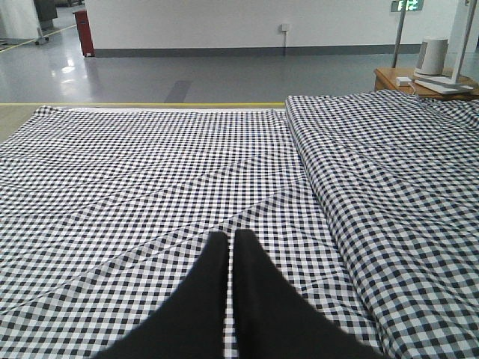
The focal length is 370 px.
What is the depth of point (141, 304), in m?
0.662
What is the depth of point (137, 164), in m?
1.134
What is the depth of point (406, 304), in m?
0.551
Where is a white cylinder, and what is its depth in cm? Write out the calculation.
Pixel: (432, 51)
Edges: (427, 75), (436, 37)
Span in the image = √((436 − 427)² + (75 − 37)²) = 39 px
True span ≈ 18.2 cm
Distance = focal length × true span / span in the image = 370 × 18.2 / 39 = 172.7 cm
